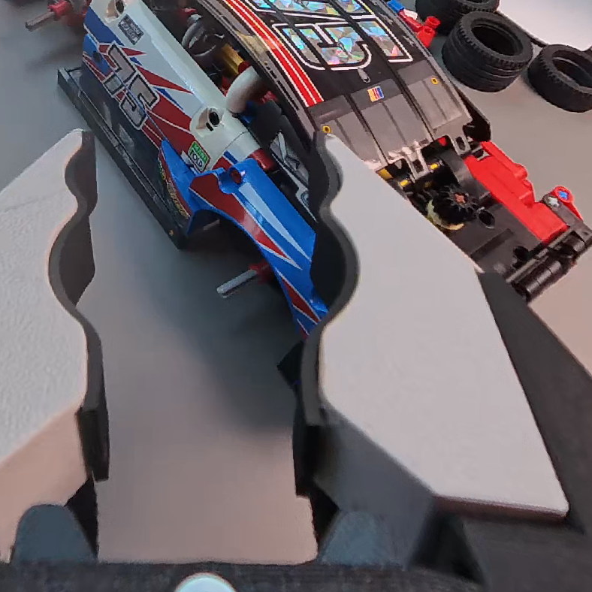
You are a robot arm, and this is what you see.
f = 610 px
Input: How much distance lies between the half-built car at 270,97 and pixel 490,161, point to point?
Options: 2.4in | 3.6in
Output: 3.6in
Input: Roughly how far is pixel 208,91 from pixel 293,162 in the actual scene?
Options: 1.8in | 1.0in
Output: 1.8in
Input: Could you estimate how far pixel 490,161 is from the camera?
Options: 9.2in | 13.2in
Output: 9.2in
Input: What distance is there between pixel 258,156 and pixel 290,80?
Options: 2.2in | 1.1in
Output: 1.1in
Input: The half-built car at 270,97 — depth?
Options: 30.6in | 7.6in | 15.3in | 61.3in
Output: 7.6in
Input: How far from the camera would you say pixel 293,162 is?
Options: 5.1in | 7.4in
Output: 7.4in
